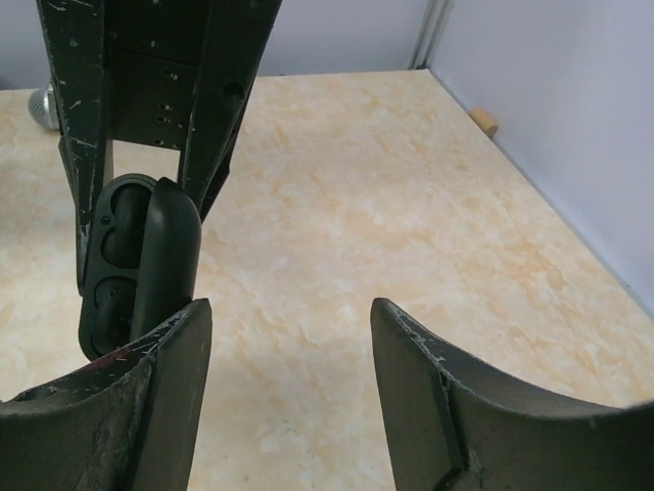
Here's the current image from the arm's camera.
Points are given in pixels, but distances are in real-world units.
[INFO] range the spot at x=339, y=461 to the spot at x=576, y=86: 55.6 cm.
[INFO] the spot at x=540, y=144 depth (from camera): 66.7 cm.
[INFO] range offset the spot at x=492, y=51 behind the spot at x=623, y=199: 15.3 cm.
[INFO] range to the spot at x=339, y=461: 35.7 cm.
